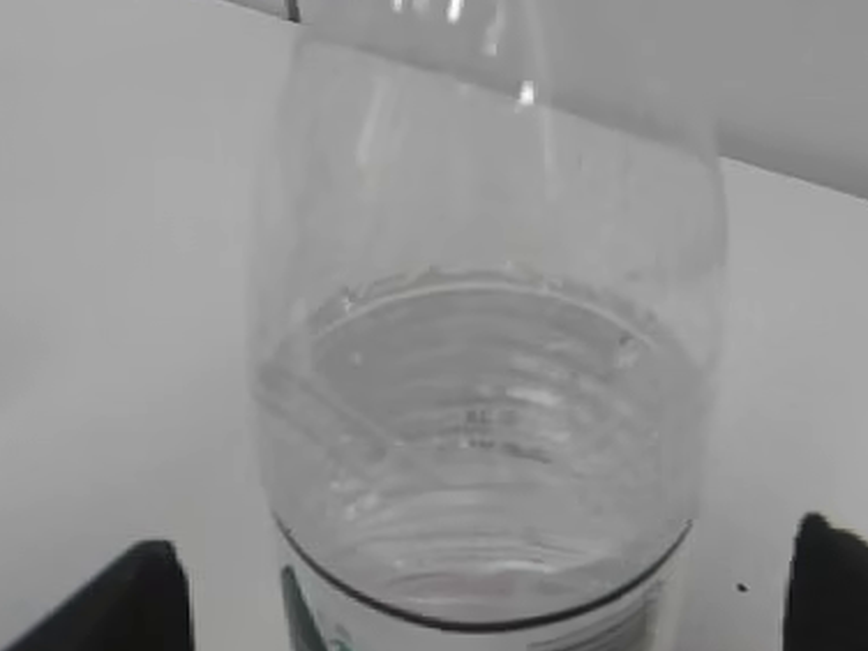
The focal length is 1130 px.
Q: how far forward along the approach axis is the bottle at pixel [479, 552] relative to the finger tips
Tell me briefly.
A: 14 mm from the fingertips.
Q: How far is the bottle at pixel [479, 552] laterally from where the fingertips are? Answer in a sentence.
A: It's 1 mm to the left.
